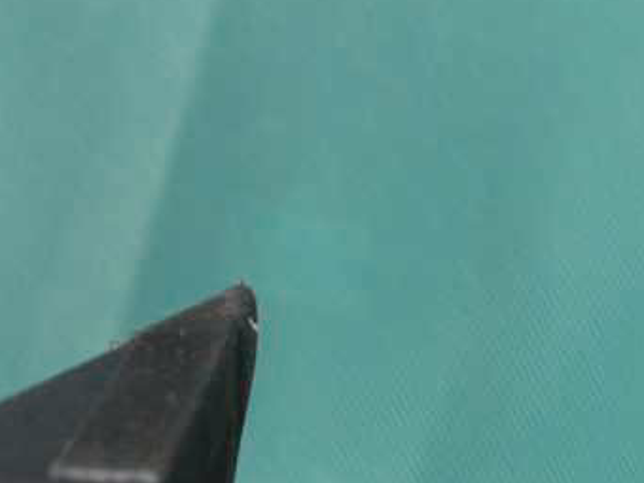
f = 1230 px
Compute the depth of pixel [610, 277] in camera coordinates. Around 25.6 centimeters.
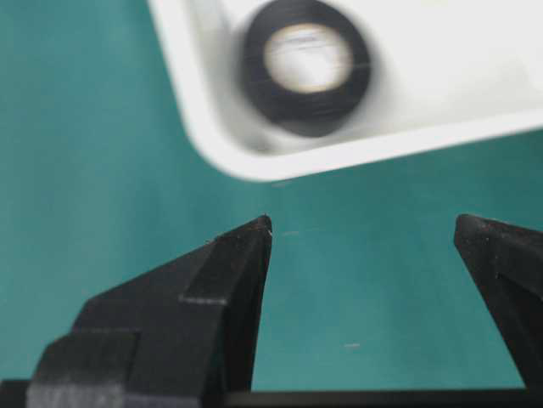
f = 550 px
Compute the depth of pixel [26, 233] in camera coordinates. Around 25.4 centimeters.
